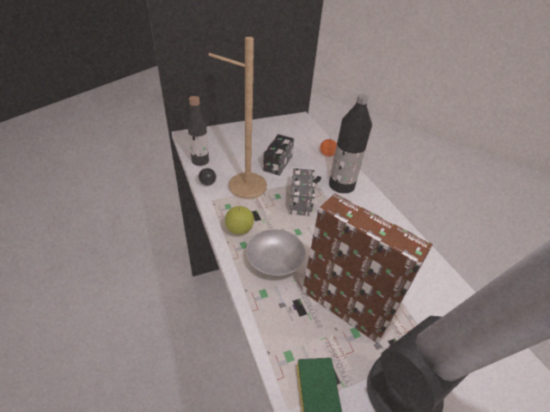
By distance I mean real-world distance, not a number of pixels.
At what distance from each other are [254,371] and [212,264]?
0.611 m

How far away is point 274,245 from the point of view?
953 millimetres

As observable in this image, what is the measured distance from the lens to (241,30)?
120.4cm

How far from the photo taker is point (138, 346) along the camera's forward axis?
1665mm

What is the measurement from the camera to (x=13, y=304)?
178.5 cm

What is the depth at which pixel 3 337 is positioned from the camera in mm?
1657

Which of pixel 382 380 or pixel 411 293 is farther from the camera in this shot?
pixel 411 293

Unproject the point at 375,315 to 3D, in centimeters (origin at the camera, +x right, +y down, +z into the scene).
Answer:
(20.6, 22.4, 72.1)

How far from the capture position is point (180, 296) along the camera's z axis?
1.874 m

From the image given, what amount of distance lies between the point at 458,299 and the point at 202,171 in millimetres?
787

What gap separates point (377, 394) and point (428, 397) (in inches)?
5.51

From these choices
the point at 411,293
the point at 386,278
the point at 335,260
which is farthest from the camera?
the point at 411,293

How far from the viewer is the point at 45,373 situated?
155.1cm

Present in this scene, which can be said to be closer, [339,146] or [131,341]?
[339,146]

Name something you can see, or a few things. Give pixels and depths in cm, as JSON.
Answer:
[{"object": "ball", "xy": [207, 177], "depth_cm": 108.8}, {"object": "bottle", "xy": [351, 147], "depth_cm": 102.1}, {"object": "box", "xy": [278, 154], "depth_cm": 114.4}]

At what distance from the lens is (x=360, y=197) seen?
3.702 feet

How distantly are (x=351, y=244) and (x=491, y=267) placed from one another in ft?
6.297

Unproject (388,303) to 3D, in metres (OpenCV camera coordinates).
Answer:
(0.217, 0.187, 0.679)
